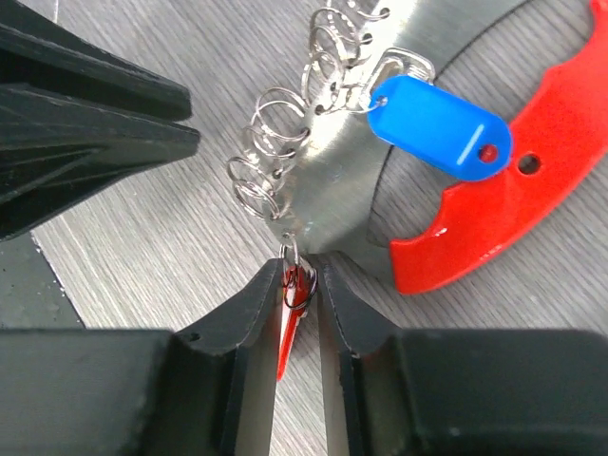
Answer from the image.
Give three numbers, x, y, z, in centimetres: the position of the blue tag relative to the camera, with axes x forward, y left, z up. 11.9, -4.4, 3.2
so where's the red-tagged key relative to the camera? x, y, z please, in centimetres, axes x forward, y left, z up. 14.8, 0.3, -2.4
